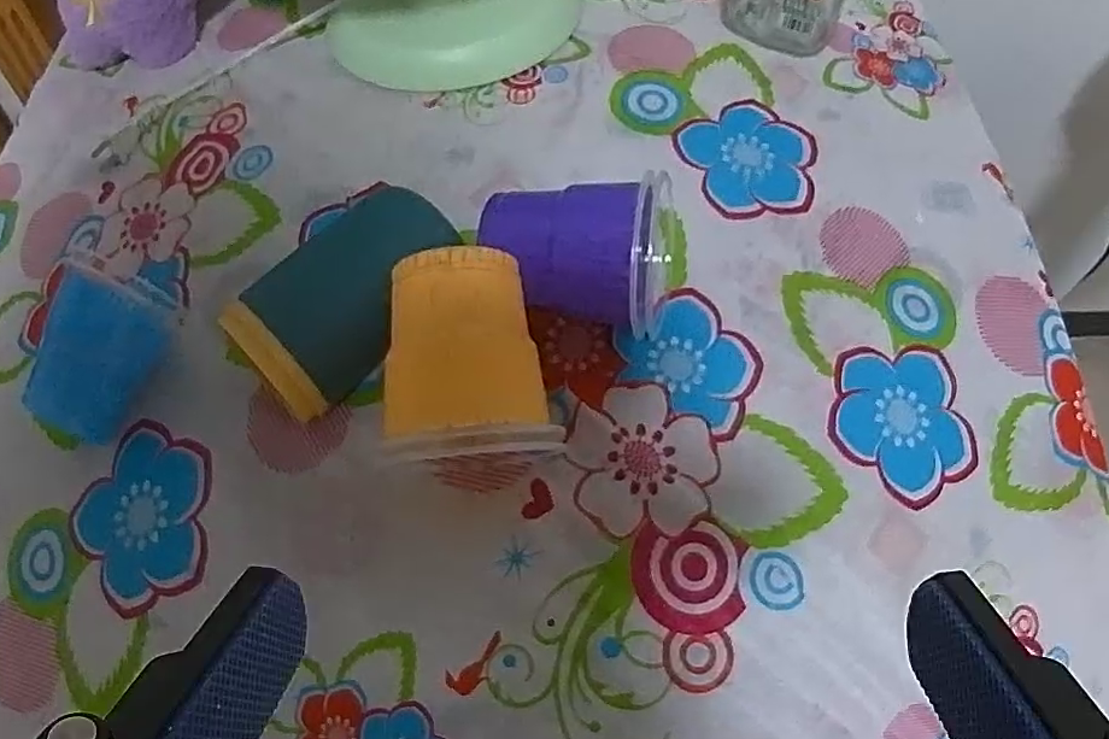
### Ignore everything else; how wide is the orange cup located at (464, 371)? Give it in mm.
Approx. 58mm.

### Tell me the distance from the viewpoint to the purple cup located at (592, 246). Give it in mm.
Approx. 304mm.

